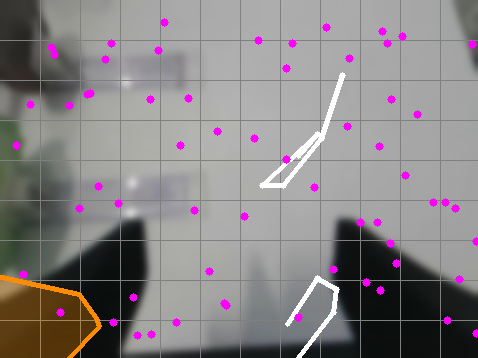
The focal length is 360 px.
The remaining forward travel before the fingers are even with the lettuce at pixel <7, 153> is 150mm.
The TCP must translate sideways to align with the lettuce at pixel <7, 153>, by 169mm to the left.
